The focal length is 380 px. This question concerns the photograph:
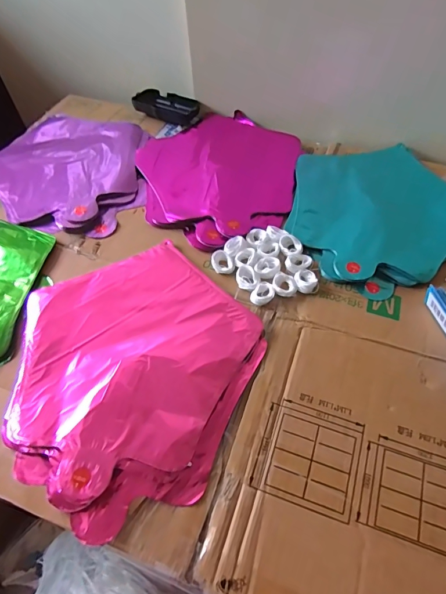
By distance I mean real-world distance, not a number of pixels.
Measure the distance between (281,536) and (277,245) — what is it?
0.956 ft

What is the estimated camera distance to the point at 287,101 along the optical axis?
26.80 inches

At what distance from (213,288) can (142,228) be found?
13.9 centimetres

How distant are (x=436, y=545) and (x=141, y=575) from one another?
0.284m

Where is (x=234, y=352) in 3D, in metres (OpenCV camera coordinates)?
(0.012, 0.054, 0.369)

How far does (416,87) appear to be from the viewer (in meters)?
0.668

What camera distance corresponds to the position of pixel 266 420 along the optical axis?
0.343 m

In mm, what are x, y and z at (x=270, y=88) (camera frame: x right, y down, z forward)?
(84, -367, 669)

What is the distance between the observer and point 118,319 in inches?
15.64

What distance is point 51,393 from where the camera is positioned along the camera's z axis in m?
0.350

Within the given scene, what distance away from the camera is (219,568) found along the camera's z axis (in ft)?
0.942

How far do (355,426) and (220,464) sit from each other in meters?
0.123

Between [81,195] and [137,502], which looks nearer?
[137,502]

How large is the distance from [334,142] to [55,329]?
0.485 meters

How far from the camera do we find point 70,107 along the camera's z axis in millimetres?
676

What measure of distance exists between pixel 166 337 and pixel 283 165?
31.6 cm

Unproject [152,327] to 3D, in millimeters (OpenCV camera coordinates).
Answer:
(-72, 31, 390)

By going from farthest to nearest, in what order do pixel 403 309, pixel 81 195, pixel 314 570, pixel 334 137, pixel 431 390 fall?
pixel 334 137 → pixel 81 195 → pixel 403 309 → pixel 431 390 → pixel 314 570

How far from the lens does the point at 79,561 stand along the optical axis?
40.9 centimetres

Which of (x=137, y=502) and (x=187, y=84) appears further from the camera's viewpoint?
(x=187, y=84)

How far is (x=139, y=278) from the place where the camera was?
1.406ft

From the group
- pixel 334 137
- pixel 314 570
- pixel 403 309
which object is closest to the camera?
pixel 314 570

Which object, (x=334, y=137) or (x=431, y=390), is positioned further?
(x=334, y=137)
